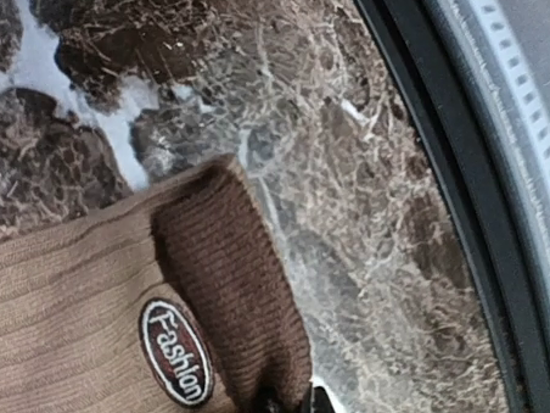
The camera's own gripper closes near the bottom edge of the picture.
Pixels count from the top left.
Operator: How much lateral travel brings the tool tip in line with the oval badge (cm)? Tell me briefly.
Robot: 2.6 cm left, roughly.
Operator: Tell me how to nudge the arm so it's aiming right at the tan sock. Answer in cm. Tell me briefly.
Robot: That's 3.8 cm left and 2.6 cm up.
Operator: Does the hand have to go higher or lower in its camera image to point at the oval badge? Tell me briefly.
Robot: Needs to go up.
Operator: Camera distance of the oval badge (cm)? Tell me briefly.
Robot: I'd estimate 8.4 cm.
